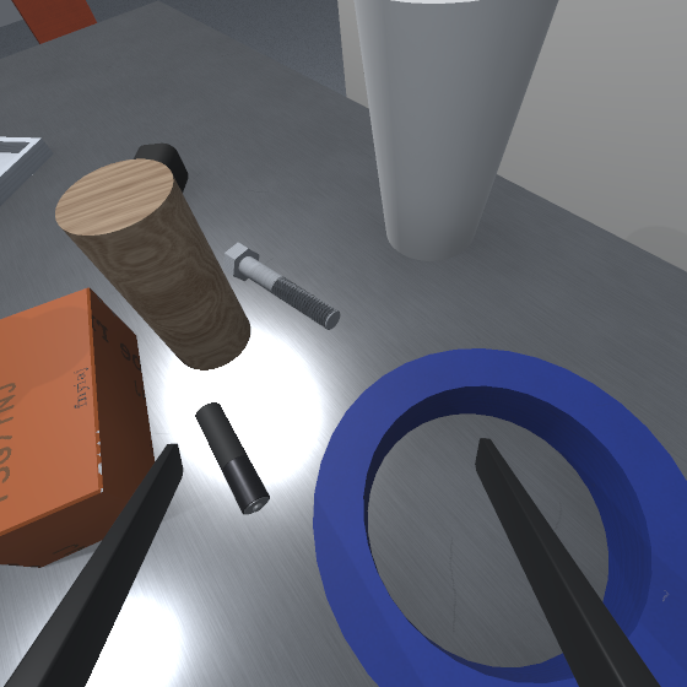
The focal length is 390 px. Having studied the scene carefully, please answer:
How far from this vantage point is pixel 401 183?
0.161 metres

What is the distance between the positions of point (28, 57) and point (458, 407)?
55.3 centimetres

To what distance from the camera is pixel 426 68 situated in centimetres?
11.9

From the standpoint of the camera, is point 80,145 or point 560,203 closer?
point 80,145

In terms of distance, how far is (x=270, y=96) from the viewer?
306 mm

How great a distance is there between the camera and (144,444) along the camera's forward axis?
15.0cm

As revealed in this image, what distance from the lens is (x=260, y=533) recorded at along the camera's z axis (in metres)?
0.136

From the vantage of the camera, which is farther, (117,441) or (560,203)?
(560,203)

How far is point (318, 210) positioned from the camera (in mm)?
226

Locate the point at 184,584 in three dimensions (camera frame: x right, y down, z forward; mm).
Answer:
(-53, 80, 130)

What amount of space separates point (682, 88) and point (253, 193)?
393mm

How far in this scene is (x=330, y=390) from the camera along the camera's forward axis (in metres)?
0.163

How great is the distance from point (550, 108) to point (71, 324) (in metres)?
0.518

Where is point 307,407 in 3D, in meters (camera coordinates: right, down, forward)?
(-0.015, 0.026, 0.160)

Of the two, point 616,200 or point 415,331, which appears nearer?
point 415,331

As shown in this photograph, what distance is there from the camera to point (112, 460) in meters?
0.124

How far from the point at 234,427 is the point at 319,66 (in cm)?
246.0

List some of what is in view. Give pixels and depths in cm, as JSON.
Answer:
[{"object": "bolt", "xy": [281, 287], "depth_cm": 18.1}, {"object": "battery", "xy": [232, 459], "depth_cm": 14.0}, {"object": "cylinder", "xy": [157, 259], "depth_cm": 12.2}, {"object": "cup", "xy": [444, 108], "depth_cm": 12.8}, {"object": "box", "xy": [68, 427], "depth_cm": 12.5}]
